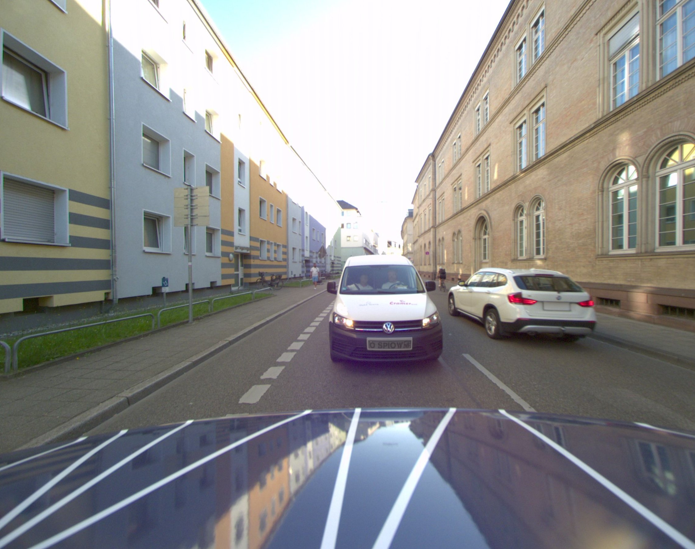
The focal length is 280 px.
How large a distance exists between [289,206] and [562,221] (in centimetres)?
1985

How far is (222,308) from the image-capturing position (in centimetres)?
1010

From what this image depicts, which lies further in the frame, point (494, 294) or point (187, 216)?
point (187, 216)

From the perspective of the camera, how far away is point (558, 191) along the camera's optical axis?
10.2 metres

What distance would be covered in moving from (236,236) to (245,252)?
4.37 ft

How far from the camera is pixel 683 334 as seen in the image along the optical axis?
19.4 feet

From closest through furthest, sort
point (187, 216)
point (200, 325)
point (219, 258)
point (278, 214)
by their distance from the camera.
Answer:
point (187, 216) < point (200, 325) < point (219, 258) < point (278, 214)

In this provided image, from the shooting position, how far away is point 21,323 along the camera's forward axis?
6270 millimetres

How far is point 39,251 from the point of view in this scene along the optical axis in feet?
21.0

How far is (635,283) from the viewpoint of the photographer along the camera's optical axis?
7164mm

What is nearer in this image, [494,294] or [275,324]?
[494,294]

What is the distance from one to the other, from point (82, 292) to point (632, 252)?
14888 mm

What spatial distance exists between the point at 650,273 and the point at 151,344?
11873mm

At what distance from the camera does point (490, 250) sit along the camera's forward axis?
16334mm

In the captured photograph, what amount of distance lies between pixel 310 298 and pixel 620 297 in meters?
11.7

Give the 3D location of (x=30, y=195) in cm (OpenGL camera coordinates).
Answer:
(-698, 176, -644)

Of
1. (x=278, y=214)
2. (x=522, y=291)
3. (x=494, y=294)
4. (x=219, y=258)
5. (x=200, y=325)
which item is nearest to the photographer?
(x=522, y=291)

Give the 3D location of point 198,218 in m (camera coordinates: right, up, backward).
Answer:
(-3.72, 1.42, -7.15)

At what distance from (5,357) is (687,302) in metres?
13.0

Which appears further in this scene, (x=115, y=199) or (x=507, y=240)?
(x=507, y=240)

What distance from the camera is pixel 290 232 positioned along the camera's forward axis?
2492 centimetres

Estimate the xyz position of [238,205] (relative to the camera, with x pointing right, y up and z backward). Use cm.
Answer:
(-595, 383, -1563)

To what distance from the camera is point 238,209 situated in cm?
1581
